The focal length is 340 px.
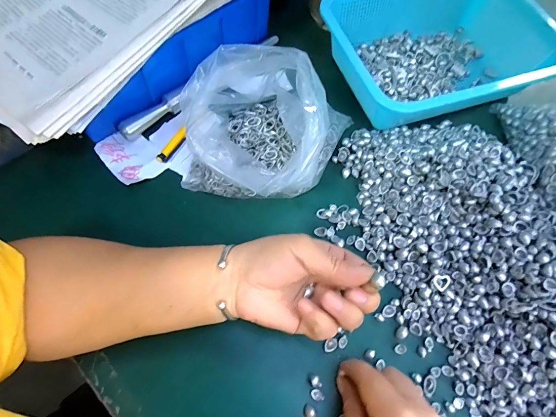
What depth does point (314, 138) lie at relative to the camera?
317 mm

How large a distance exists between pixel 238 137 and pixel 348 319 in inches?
8.68

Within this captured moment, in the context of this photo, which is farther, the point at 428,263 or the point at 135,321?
the point at 428,263

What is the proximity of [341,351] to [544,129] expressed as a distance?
328 millimetres

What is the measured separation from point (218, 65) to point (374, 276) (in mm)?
250

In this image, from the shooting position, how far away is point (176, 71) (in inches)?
15.06

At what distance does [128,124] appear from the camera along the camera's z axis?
1.221ft

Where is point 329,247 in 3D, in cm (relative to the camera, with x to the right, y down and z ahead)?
(4.2, 3.2, 27.5)

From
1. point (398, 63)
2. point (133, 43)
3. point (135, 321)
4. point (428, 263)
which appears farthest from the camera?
point (398, 63)

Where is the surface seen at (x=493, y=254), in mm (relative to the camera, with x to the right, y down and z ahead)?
(197, 42, 309)

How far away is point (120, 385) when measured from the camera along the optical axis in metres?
0.28

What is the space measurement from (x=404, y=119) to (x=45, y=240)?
38.6 centimetres

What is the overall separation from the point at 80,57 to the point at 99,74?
0.03 metres

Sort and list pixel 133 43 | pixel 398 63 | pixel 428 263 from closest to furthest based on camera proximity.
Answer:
pixel 133 43
pixel 428 263
pixel 398 63

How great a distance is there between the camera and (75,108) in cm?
28.1

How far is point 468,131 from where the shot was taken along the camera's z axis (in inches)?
15.50

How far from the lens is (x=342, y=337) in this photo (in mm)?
306

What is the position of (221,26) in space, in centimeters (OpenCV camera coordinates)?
(-6.4, -20.7, 38.4)

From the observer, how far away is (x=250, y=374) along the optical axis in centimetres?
29.7

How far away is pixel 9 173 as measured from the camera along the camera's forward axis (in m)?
0.35

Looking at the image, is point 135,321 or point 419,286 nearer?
point 135,321

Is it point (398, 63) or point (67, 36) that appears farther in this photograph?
point (398, 63)

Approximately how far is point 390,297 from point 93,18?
0.38 m
